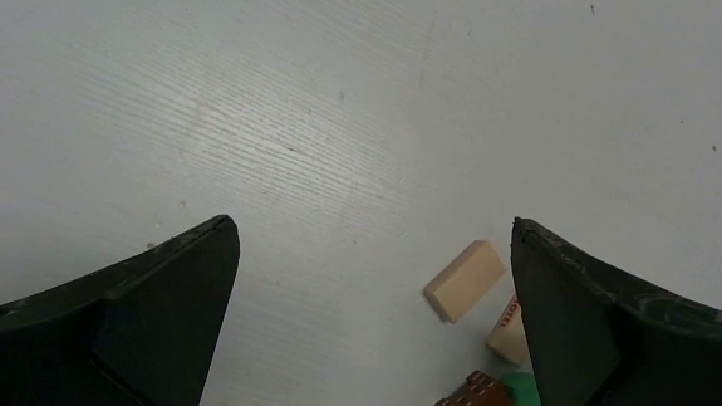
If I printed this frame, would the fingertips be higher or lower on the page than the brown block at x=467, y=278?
higher
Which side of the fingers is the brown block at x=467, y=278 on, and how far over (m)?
right: 0.061 m
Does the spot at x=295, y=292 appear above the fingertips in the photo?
no
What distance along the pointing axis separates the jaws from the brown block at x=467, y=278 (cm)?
8.7 cm
